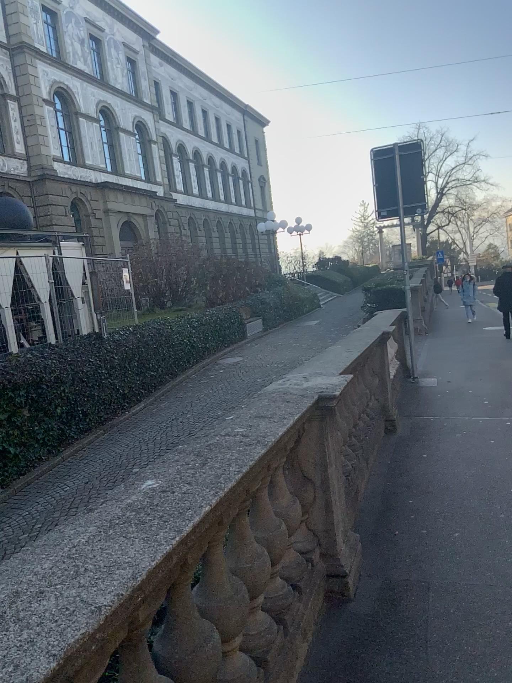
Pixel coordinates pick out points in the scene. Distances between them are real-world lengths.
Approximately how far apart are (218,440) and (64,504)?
58 centimetres

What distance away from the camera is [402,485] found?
13.9ft

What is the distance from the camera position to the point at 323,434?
286 centimetres

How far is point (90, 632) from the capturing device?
36.6 inches

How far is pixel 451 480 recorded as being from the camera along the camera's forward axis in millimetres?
4273

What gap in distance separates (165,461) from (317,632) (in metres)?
1.39

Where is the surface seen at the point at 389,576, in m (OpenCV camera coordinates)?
(0.71, 1.28, 2.98)

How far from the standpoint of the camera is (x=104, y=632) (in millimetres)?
1015

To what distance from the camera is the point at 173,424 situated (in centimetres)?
221

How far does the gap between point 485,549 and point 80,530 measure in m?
2.69

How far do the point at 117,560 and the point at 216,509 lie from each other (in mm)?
413

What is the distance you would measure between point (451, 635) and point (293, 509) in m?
0.86

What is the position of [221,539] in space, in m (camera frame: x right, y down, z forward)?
(-0.11, 0.67, 1.86)

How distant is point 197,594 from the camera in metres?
1.77

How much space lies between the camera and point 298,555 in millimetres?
2680

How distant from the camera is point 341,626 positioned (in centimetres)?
258

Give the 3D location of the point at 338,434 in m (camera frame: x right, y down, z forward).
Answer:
(0.53, 0.64, 3.59)
